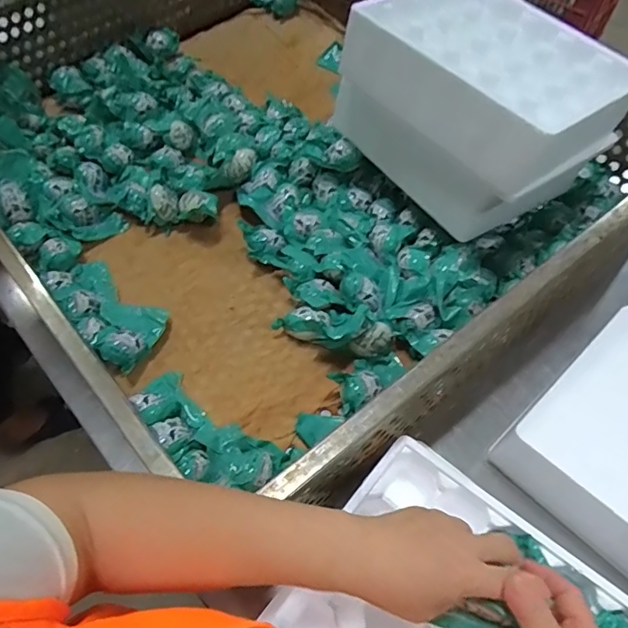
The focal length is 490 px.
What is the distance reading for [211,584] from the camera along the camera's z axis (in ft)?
0.97

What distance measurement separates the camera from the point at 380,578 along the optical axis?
0.31 m

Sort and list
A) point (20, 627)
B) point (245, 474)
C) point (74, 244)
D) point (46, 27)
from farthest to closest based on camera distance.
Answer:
point (46, 27), point (74, 244), point (245, 474), point (20, 627)

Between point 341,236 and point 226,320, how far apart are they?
0.20 m

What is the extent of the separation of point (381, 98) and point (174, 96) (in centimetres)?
35.1

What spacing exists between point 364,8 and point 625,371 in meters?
0.50

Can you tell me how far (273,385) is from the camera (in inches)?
23.81

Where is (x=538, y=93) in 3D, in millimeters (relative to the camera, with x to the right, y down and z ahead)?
(242, -234, 595)

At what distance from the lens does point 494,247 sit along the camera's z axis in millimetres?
707

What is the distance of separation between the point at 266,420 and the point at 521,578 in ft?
1.09

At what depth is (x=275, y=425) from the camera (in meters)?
0.58

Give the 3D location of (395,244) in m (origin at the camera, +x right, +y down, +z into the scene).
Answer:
(0.107, -0.088, 0.702)

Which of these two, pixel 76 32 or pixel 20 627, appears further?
pixel 76 32

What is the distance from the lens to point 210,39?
0.99m

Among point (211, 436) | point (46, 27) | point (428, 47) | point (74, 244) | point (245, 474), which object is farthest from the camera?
point (46, 27)

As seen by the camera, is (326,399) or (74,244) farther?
(74,244)

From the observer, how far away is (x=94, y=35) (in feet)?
2.92

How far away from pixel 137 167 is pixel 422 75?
423mm

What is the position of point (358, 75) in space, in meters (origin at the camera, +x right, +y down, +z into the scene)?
(0.053, -0.305, 0.697)

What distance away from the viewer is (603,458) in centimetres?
51.5

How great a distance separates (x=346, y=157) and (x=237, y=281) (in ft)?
0.80

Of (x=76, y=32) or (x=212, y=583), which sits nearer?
(x=212, y=583)

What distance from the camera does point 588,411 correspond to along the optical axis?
535 millimetres
